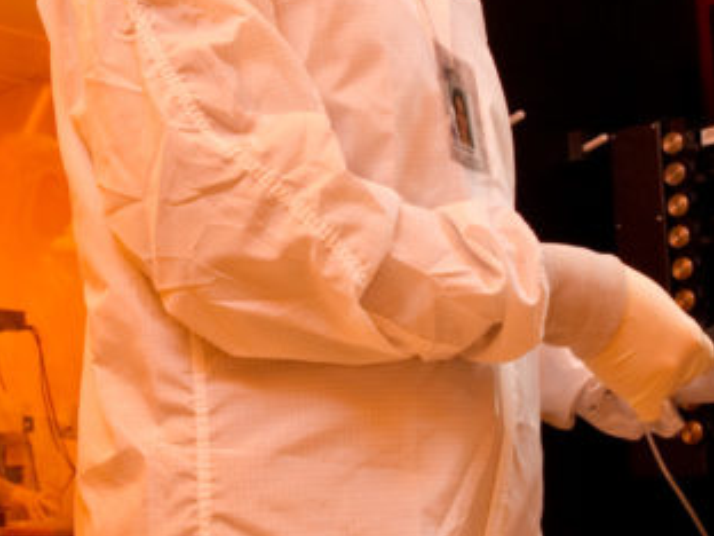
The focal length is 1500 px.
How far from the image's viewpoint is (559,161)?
7.62 feet

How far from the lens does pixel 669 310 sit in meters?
1.31

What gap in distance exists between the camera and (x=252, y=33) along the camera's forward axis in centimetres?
113

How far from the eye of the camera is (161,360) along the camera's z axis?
1.14m

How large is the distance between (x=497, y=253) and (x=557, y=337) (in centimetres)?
20

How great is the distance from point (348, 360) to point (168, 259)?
0.15 m

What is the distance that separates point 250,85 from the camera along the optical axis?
1130 mm

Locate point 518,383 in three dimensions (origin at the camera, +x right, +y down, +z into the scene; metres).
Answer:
(0.14, 0.10, 1.34)

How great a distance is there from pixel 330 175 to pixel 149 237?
5.7 inches

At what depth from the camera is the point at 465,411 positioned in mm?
1216

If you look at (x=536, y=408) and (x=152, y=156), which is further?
(x=536, y=408)

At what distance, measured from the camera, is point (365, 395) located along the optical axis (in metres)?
1.15

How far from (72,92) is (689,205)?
1.25 m

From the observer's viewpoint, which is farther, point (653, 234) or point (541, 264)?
point (653, 234)

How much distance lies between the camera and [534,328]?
1.14m

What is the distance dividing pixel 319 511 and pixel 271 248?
0.20 meters

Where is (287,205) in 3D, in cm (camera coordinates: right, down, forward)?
(-5, -4, 106)

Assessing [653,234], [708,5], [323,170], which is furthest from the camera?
[708,5]

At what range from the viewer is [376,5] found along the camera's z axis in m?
1.28

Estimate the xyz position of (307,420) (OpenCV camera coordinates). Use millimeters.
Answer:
(-38, 112, 1123)

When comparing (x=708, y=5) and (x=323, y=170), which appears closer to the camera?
(x=323, y=170)

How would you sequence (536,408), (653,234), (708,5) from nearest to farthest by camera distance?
1. (536,408)
2. (653,234)
3. (708,5)

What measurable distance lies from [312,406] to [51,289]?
146cm
